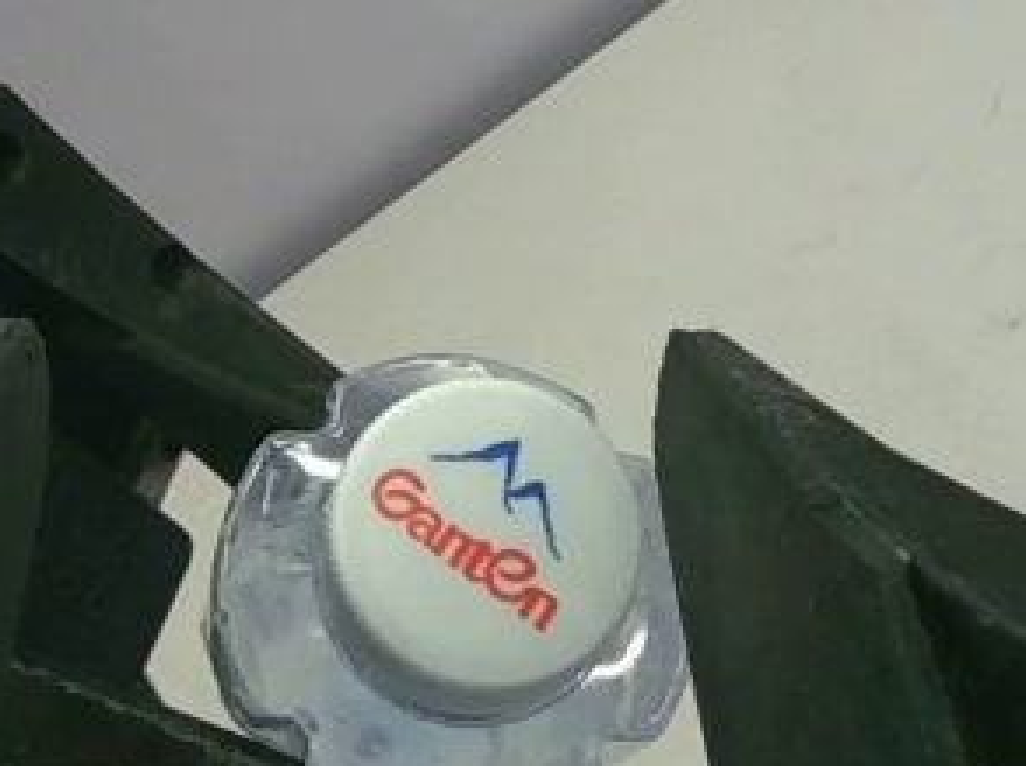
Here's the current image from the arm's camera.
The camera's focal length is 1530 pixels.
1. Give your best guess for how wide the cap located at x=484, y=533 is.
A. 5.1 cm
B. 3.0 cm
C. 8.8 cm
B
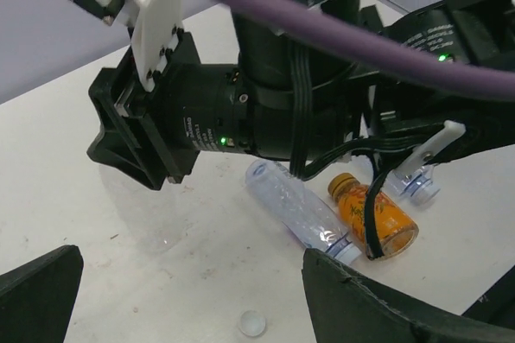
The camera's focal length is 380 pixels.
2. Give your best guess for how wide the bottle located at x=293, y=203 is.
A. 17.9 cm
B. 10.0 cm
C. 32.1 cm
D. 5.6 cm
D
